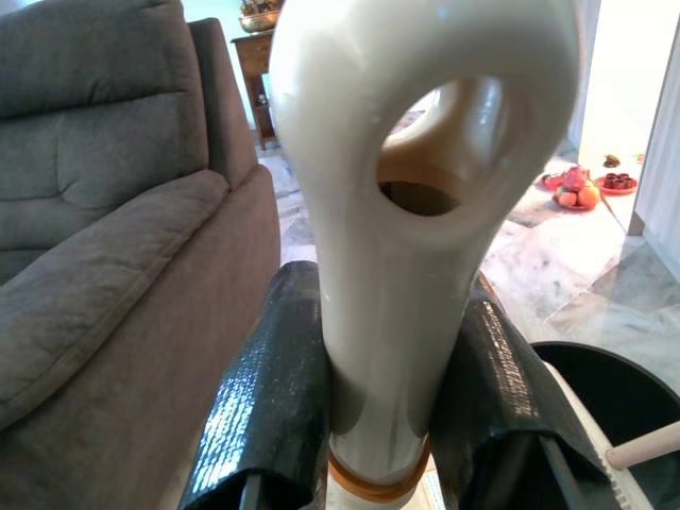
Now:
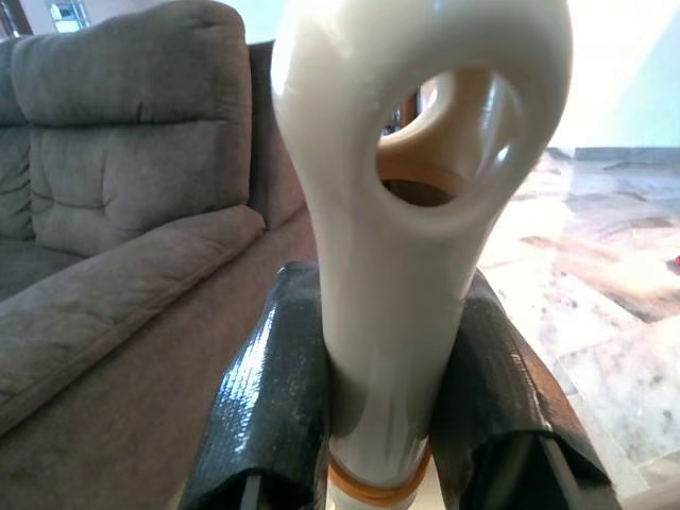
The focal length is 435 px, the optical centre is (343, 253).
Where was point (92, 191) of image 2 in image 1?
[46, 180]
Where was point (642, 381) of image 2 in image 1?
[536, 267]
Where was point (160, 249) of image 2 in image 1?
[151, 211]
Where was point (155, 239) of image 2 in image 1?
[141, 205]
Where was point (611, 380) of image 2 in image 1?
[516, 271]
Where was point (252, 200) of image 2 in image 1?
[212, 164]
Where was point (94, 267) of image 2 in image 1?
[91, 235]
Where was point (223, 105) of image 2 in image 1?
[179, 78]
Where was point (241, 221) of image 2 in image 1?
[212, 181]
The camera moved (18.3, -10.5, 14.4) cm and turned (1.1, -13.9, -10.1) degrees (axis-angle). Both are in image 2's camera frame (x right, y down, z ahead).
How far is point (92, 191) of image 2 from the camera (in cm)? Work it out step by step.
Same point in image 1: (46, 180)
Lens distortion: small
With the camera's turn undone = (46, 180) rotated by (-1.1, 13.9, 10.1) degrees = (195, 160)
Disparity in x = 195 - 92 = 103 px
Pixels from centre = 195 - 343 = -148 px
Depth = (focal length × move right - pixels from centre × move ahead) / disparity = (435 × 18.3 - (-148) × 14.4) / 103 = (7960.5 - (-2131.2)) / 103 = 10091.7 / 103 = 98.0 cm
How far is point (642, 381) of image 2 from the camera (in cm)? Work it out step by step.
Same point in image 1: (536, 267)
Lens distortion: small
With the camera's turn undone = (536, 267) rotated by (-1.1, 13.9, 10.1) degrees = (673, 327)
Disparity in y = 327 - 381 = -54 px
Pixels from centre = 327 - 253 = 74 px
Depth = (focal length × move down - pixels from centre × move ahead) / disparity = (435 × (-10.5) - 74 × 14.4) / (-54) = (-4567.5 - 1065.6) / (-54) = -5633.1 / (-54) = 104.3 cm
